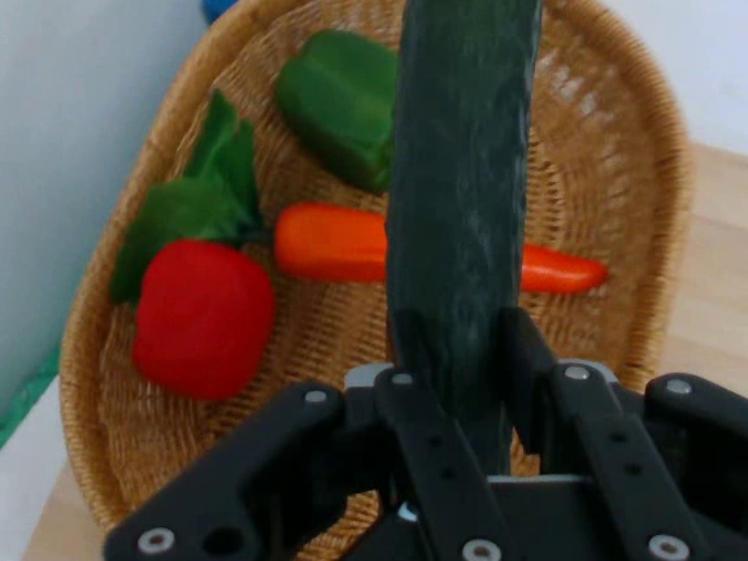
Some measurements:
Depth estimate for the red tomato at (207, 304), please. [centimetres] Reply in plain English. Seen from the camera, the red tomato at (207, 304) lies at a depth of 37.2 centimetres.
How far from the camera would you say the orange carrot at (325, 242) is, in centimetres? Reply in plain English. The orange carrot at (325, 242) lies at roughly 40.5 centimetres from the camera.
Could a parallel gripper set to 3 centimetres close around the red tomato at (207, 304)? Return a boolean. False
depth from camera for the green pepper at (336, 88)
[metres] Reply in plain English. The depth of the green pepper at (336, 88) is 0.406 metres.
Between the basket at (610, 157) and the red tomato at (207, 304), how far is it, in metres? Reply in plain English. Taking depth into account, the red tomato at (207, 304) and the basket at (610, 157) are 0.230 metres apart.
